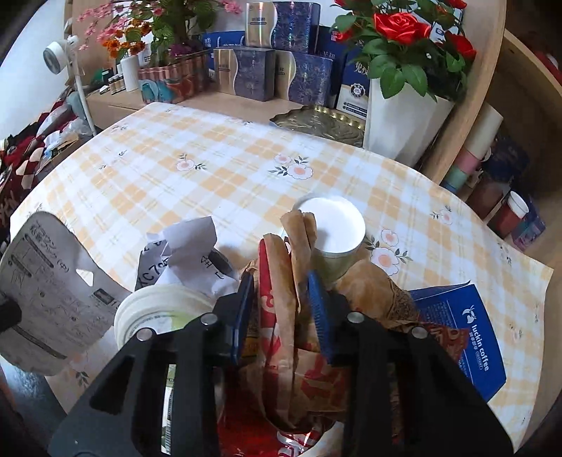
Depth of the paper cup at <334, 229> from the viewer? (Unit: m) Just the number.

0.187

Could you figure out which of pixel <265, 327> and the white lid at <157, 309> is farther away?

white lid at <157, 309>

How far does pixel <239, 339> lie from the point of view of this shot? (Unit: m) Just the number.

0.071

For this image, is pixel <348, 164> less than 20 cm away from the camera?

no

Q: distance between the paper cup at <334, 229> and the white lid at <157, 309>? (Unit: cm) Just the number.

15.4

